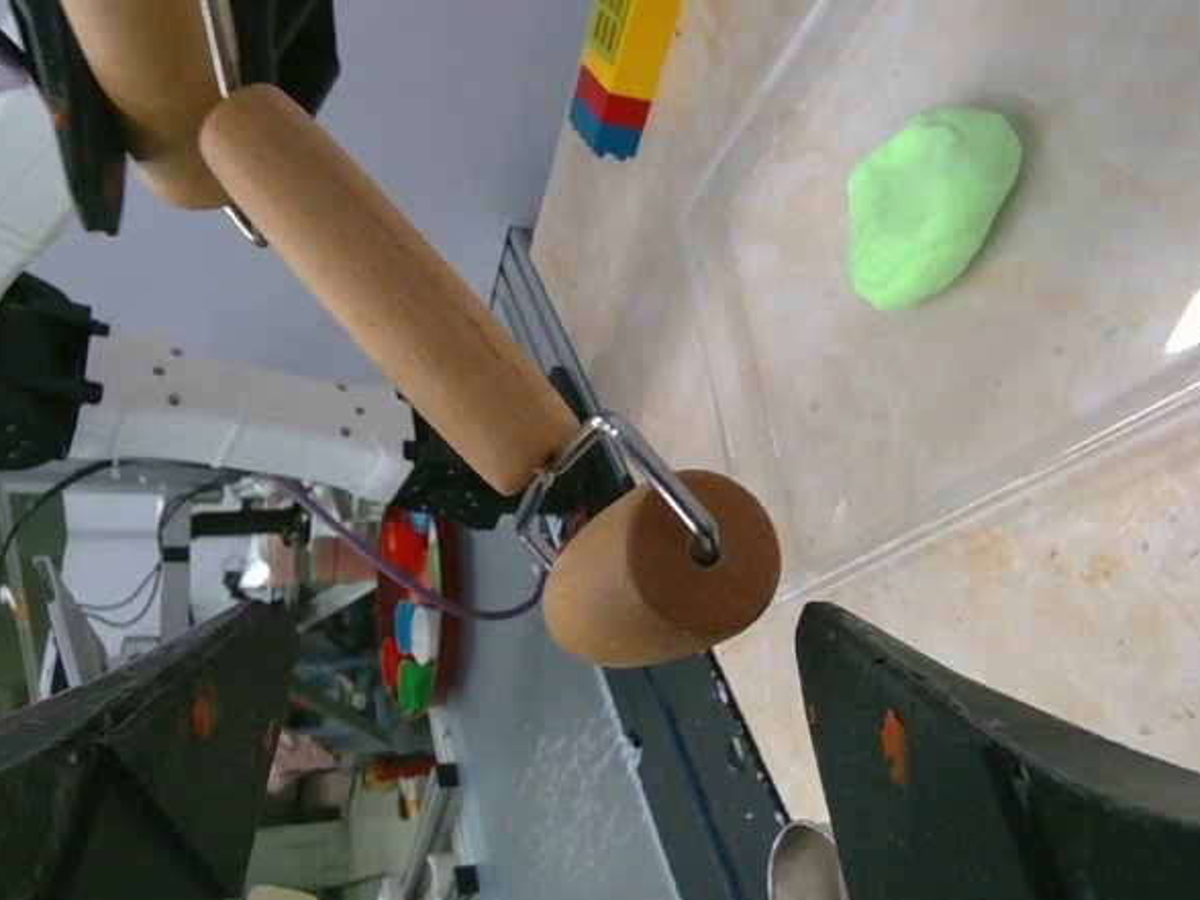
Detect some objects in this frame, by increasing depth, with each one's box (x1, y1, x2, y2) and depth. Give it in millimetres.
green play dough: [847, 106, 1022, 312]; 318 mm
toy building block: [569, 0, 682, 159]; 557 mm
green play dough: [396, 661, 437, 718]; 1003 mm

